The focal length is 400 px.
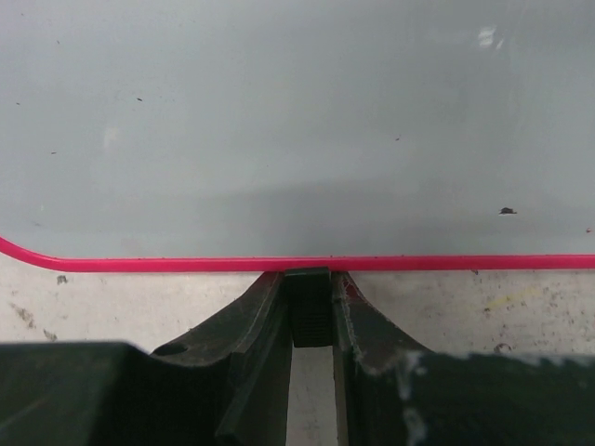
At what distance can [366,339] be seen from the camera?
0.079 metres

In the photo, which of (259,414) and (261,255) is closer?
(259,414)

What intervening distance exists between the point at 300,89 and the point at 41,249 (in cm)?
12.2

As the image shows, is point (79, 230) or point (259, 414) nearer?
point (259, 414)

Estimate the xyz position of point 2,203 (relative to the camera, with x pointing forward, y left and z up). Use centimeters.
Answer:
(17.1, 12.0, 0.8)

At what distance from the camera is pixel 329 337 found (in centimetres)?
13.0

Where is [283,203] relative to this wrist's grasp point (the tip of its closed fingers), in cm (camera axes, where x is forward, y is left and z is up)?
(0.6, 1.0, 2.6)

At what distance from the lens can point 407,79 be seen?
0.153m

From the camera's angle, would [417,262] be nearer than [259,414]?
No

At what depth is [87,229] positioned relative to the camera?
0.165 meters

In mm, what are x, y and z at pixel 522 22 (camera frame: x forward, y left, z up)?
(150, -87, 78)

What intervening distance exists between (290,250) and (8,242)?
0.115m

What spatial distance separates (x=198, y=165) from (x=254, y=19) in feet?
0.207

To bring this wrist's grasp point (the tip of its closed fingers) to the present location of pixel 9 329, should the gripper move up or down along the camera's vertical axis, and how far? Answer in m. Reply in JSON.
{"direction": "down", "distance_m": 0.024}

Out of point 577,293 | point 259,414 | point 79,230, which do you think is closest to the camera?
point 259,414

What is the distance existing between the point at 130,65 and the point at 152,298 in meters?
0.095

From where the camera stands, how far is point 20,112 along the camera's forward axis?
0.567ft

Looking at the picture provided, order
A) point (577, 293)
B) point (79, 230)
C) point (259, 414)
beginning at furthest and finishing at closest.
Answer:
1. point (79, 230)
2. point (577, 293)
3. point (259, 414)

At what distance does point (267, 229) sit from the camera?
0.509 feet

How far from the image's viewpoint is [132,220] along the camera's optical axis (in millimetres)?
163

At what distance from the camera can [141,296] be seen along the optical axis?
0.160 m

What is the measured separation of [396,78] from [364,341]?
113 mm

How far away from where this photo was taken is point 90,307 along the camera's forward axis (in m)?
0.162

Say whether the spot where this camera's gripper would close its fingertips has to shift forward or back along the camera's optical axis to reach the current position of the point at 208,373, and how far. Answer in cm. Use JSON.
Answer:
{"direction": "back", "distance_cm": 10.3}

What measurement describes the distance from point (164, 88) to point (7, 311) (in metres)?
0.109

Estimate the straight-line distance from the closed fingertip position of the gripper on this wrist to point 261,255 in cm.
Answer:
2.0

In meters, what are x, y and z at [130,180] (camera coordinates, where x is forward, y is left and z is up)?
(0.164, 0.066, 0.017)
